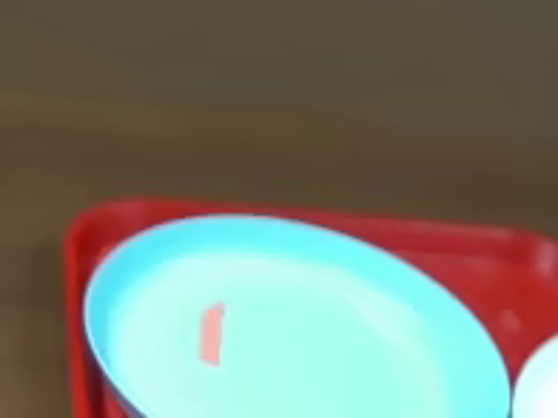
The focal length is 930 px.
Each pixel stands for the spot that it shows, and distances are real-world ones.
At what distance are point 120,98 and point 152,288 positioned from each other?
0.229 metres

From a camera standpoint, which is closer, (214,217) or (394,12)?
(214,217)

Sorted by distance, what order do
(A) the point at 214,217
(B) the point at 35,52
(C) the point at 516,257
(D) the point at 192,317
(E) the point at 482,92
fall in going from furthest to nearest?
(E) the point at 482,92
(B) the point at 35,52
(C) the point at 516,257
(A) the point at 214,217
(D) the point at 192,317

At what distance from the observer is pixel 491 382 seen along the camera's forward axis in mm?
405

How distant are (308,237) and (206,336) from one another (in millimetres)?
90

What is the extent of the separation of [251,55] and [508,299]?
0.810 ft

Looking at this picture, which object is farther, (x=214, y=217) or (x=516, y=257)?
(x=516, y=257)

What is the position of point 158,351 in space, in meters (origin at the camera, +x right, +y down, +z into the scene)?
(-0.053, 0.061, 0.395)

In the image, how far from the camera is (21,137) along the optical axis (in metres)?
0.545

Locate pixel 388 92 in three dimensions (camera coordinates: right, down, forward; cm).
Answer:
(7.7, -8.3, 67.0)

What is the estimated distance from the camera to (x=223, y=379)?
38.9 centimetres

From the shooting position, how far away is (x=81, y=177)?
1.706ft

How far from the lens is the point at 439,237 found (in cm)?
52.4

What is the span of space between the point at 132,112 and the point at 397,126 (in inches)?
7.78

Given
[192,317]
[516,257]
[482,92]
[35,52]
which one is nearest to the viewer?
[192,317]

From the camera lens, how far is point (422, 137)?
0.678m

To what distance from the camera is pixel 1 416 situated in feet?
1.138

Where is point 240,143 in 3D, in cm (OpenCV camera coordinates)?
(-2.6, -4.3, 60.7)

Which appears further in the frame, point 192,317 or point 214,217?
point 214,217

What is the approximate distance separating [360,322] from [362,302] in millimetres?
14

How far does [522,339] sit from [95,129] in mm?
285

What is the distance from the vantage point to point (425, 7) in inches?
25.25

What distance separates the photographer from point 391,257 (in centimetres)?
46.8
